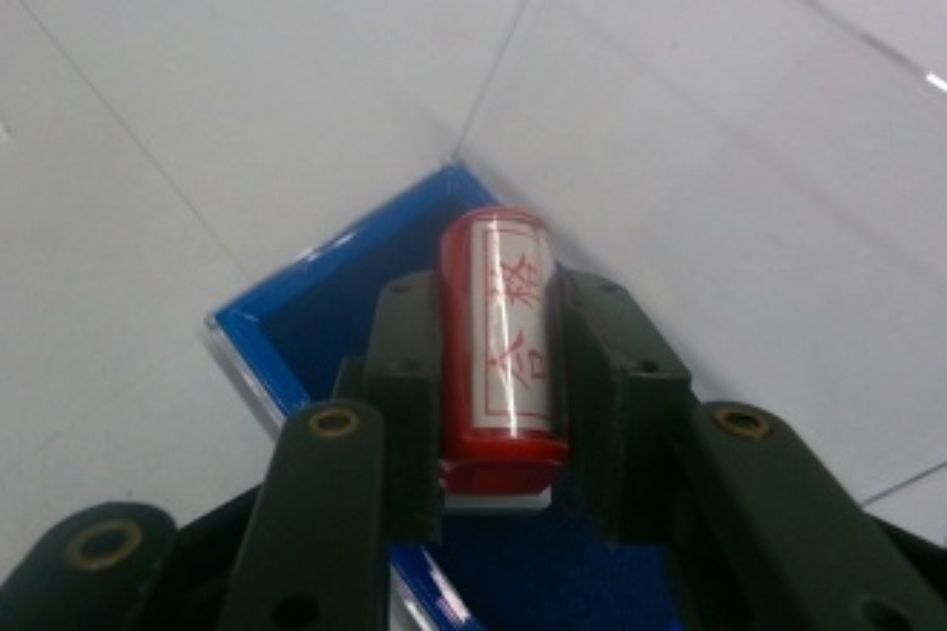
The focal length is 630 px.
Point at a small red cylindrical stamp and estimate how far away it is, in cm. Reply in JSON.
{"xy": [500, 423], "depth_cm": 9.1}
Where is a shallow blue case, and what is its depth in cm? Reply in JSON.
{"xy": [540, 580], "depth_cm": 13.8}
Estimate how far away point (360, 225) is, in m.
0.18
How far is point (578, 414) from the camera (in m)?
0.09
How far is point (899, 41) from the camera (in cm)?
24.5
